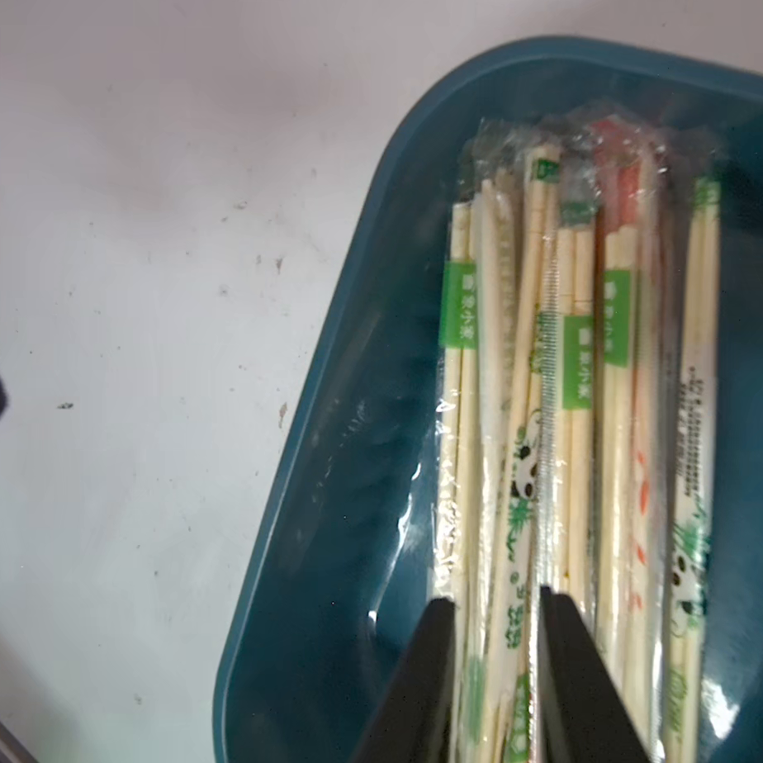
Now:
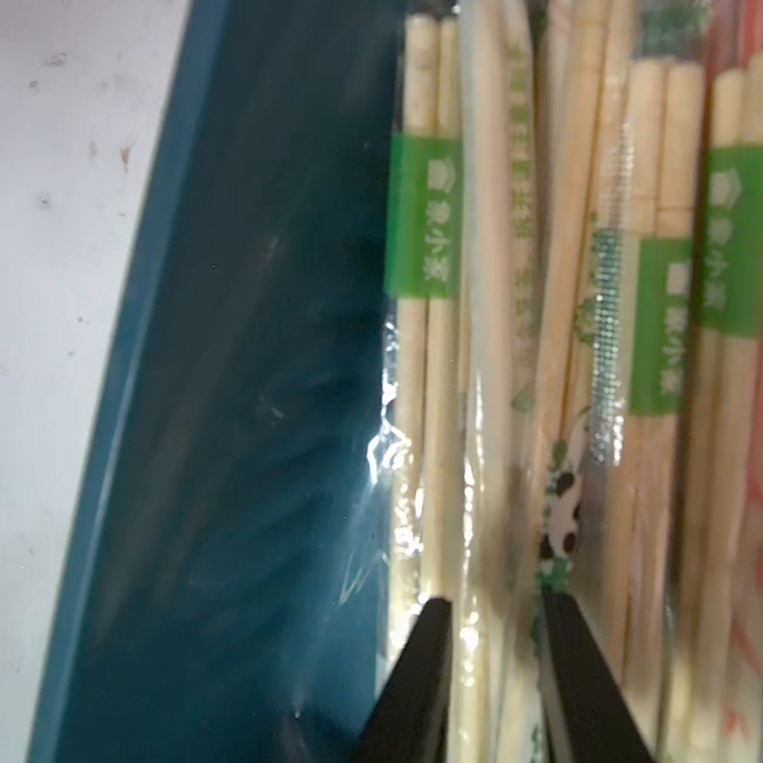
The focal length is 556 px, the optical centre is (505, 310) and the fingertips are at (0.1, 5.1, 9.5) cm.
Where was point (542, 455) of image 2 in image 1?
[513, 436]
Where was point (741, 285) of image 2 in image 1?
[620, 339]
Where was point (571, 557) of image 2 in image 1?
[530, 498]
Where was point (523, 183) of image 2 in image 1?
[507, 287]
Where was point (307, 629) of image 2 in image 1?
[377, 571]
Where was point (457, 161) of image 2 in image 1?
[476, 275]
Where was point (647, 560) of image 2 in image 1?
[576, 497]
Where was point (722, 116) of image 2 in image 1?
[608, 254]
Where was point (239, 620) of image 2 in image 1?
[337, 559]
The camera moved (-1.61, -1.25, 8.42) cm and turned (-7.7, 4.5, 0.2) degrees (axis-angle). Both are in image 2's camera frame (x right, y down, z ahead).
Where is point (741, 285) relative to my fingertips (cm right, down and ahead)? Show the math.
In image 1: (620, 339)
Lens distortion: small
With the camera's turn undone = (620, 339) rotated by (7.7, -4.5, -0.2) degrees = (575, 264)
Shift in x = 575 - 741 = -166 px
Pixels from centre = 575 - 505 = 70 px
Depth = (focal length × move right - pixels from centre × move ahead) / shift = (556 × (-1.61) - 70 × 8.42) / (-166) = (-895.16 - 589.4) / (-166) = -1484.56 / (-166) = 8.9 cm
Right of the camera = (x - centre x) × depth / focal length = (741 - 505) × 8.9 / 556 = 3.8 cm
Down from the camera = (y - centre y) × depth / focal length = (285 - 310) × 8.9 / 556 = -0.4 cm
From the fingertips = (right, down, depth) - fingertips = (3.8, -0.4, 8.9) - (0.1, 5.1, 9.5) = (3.7, -5.5, -0.6) cm
Between the fingers? no
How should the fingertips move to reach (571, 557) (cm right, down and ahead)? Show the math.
In image 1: (530, 498)
Lens distortion: small
With the camera's turn undone = (530, 498) rotated by (7.7, -4.5, -0.2) degrees = (487, 418)
Shift in y = 418 - 557 = -139 px
Pixels from centre = 418 - 310 = 108 px
Depth = (focal length × move down - pixels from centre × move ahead) / shift = (556 × (-1.25) - 108 × 8.42) / (-139) = (-695 - 909.36) / (-139) = -1604.36 / (-139) = 11.5 cm
Right of the camera ≈ 1.4 cm
Down from the camera ≈ 4.8 cm
From the fingertips = (right, down, depth) - fingertips = (1.4, 4.8, 11.5) - (0.1, 5.1, 9.5) = (1.3, -0.3, 2.0) cm
Between the fingers? no
